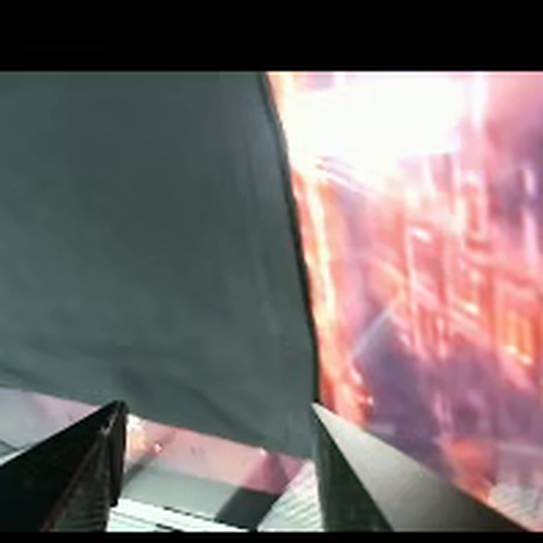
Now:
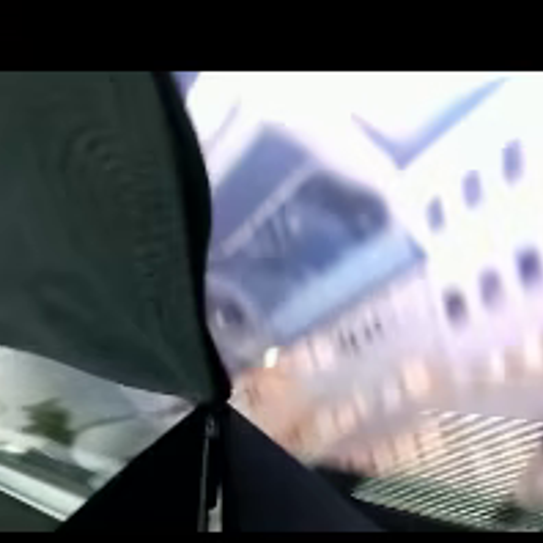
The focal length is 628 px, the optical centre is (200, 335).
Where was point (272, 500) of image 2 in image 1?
on the gripper
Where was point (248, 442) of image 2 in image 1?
on the gripper
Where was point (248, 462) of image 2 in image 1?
on the gripper
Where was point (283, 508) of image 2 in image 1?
on the gripper
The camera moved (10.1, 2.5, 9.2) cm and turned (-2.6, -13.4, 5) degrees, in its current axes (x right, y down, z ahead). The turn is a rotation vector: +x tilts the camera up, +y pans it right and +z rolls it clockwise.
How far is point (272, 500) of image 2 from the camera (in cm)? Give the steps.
In image 1: it moves with the camera, so can't triangulate
Depth by eye ~ 10.9 cm
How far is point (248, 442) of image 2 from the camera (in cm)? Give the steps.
In image 1: it moves with the camera, so can't triangulate
Depth by eye ~ 13.6 cm
